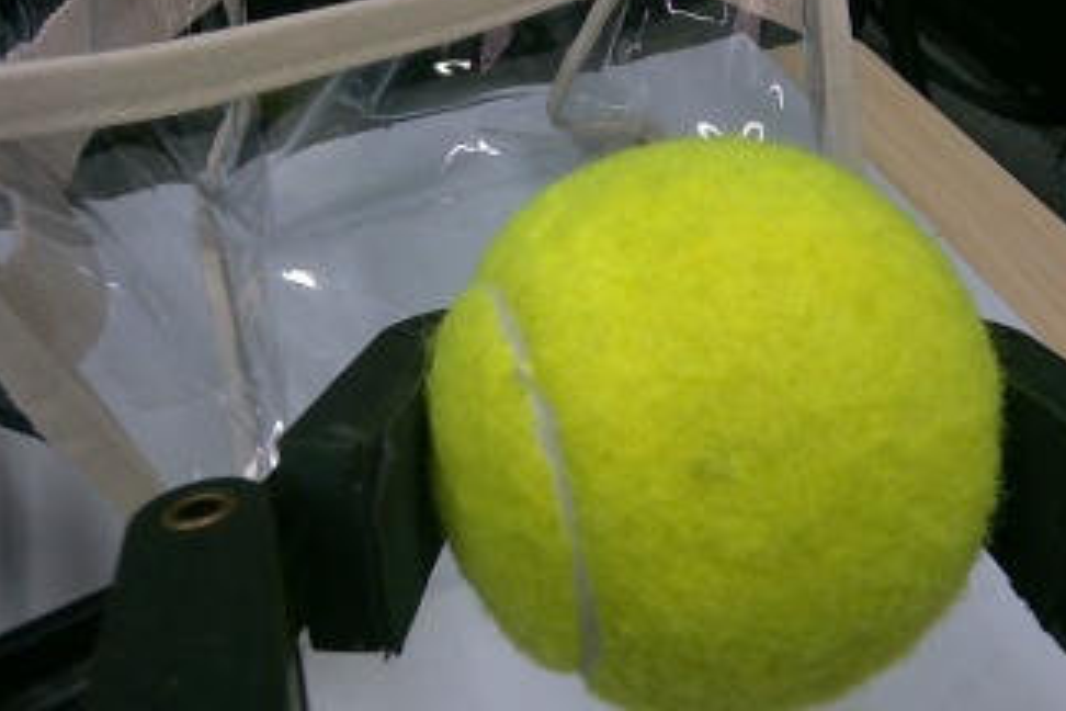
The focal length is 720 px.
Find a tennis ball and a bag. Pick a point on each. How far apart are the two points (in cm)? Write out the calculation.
Tennis ball: pixel (712, 383), depth ≈ 6.2 cm
Bag: pixel (238, 182), depth ≈ 32.6 cm
Offset in the image plane ≈ 20.1 cm
Depth offset = 32.6 - 6.2 = 26.4 cm
Total distance = √(offset in the image plane² + depth offset²) = √(20.1² + 26.4²) = 33.2 cm
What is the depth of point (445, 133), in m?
0.407
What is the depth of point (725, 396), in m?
0.062
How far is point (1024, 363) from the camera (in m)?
0.084
